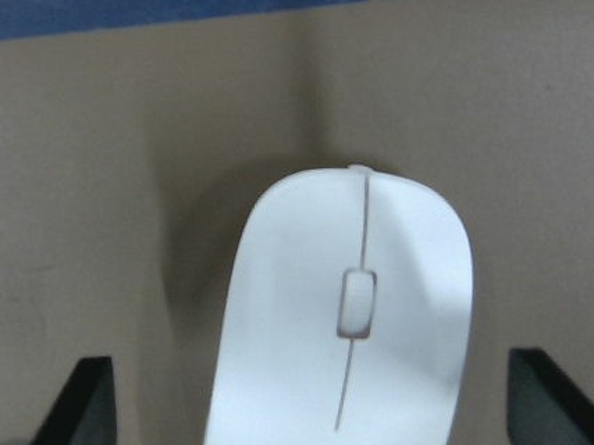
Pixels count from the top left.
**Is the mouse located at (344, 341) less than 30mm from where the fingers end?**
Yes

